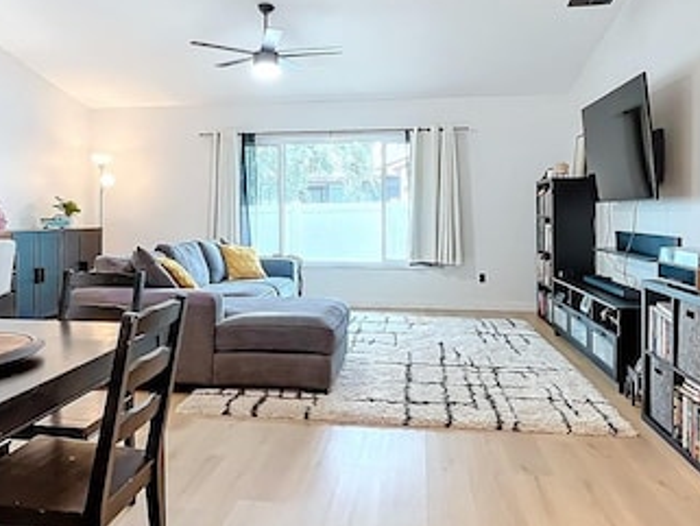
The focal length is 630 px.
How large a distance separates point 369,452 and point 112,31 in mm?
4504

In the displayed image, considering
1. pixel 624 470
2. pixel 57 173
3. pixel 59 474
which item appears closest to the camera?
pixel 59 474

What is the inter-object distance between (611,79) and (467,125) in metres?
1.94

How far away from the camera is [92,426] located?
200 centimetres

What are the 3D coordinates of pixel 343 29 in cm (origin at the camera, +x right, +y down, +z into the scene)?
(-6, -203, 535)

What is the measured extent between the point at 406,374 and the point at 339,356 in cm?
52

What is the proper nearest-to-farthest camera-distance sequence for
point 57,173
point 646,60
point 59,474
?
1. point 59,474
2. point 646,60
3. point 57,173

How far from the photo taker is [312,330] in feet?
12.3

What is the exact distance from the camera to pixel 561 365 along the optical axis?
4.52 metres

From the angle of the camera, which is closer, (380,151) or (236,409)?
(236,409)

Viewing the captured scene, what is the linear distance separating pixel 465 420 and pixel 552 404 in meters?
0.60

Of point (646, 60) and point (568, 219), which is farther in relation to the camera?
point (568, 219)

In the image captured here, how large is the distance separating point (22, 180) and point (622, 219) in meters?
5.75

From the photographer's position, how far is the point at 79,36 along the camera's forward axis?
5.59 metres

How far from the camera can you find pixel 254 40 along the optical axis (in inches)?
216

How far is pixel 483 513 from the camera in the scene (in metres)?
2.35

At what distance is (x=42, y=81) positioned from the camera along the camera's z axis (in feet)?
21.6

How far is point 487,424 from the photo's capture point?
3.27 metres

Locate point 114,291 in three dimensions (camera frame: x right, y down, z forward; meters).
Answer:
(-1.53, 0.18, 4.03)

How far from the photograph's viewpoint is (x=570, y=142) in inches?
273

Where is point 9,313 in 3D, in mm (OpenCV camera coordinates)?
(-3300, 477, 5991)

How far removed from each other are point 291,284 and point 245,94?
2.34 metres

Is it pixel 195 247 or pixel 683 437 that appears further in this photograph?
pixel 195 247
